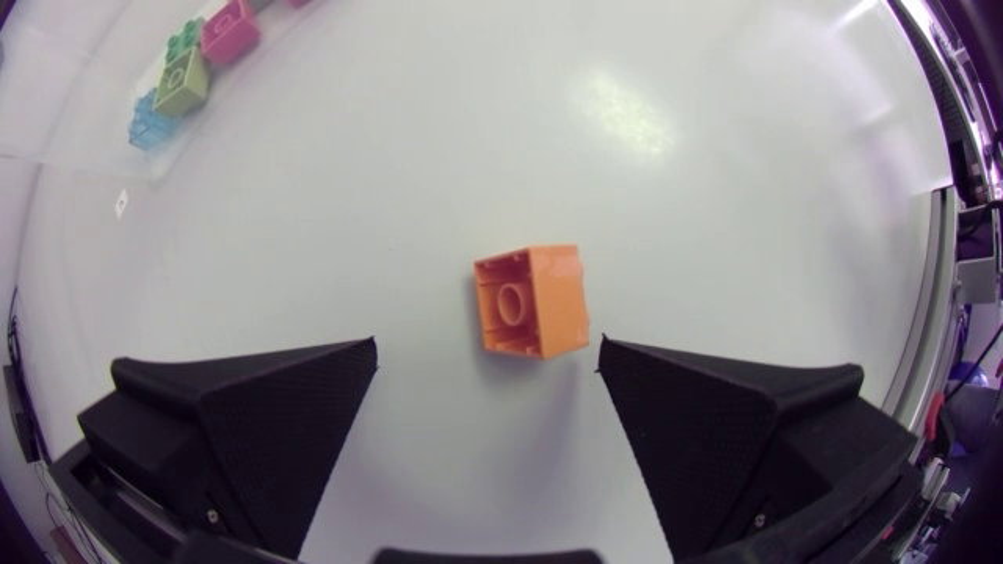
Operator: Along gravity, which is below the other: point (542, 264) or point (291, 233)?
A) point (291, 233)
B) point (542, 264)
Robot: A) point (291, 233)
